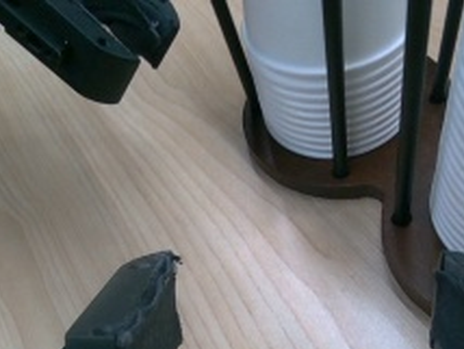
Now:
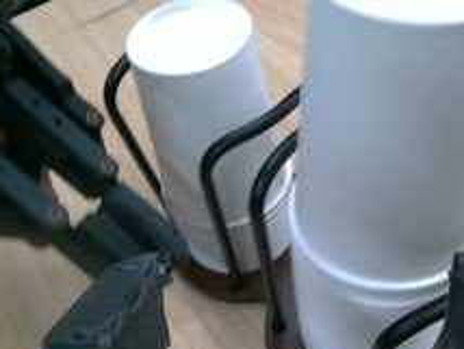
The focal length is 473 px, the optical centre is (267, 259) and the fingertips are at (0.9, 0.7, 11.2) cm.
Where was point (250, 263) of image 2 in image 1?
[367, 138]
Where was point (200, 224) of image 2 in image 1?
[303, 70]
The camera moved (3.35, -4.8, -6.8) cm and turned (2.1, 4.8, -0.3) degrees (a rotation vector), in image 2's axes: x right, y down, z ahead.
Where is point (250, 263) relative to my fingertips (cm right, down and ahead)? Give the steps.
Match in image 1: (367, 138)
Lens distortion: small
Without the rotation = (367, 138) rotated by (-2.1, -4.8, 0.3) degrees = (326, 158)
Parallax in y = 158 - 263 = -105 px
Pixels from centre = 158 - 259 = -101 px
Depth = (focal length * move down - pixels from centre * move ahead) / parallax = (473 * (-4.8) - (-101) * (-6.8)) / (-105) = (-2270.4 - 686.8) / (-105) = -2957.2 / (-105) = 28.2 cm
Right of the camera = (x - centre x) * depth / focal length = (250 - 267) * 28.2 / 473 = -1.0 cm
Down from the camera = (y - centre y) * depth / focal length = (263 - 259) * 28.2 / 473 = 0.2 cm
Offset = (right, down, depth) - fingertips = (-1.0, 0.2, 28.2) - (0.9, 0.7, 11.2) = (-1.9, -0.5, 17.0) cm
Between the fingers? no
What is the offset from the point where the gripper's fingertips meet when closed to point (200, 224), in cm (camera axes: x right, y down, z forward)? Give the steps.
Match in image 1: (303, 70)
Lens distortion: small
Without the rotation = (303, 70) rotated by (-2.1, -4.8, 0.3) degrees = (264, 90)
Parallax in y = 90 - 224 = -134 px
Pixels from centre = 90 - 259 = -169 px
Depth = (focal length * move down - pixels from centre * move ahead) / parallax = (473 * (-4.8) - (-169) * (-6.8)) / (-134) = (-2270.4 - 1149.2) / (-134) = -3419.6 / (-134) = 25.5 cm
Right of the camera = (x - centre x) * depth / focal length = (200 - 267) * 25.5 / 473 = -3.6 cm
Down from the camera = (y - centre y) * depth / focal length = (224 - 259) * 25.5 / 473 = -1.9 cm
Offset = (right, down, depth) - fingertips = (-3.6, -1.9, 25.5) - (0.9, 0.7, 11.2) = (-4.5, -2.6, 14.3) cm
Between the fingers? no
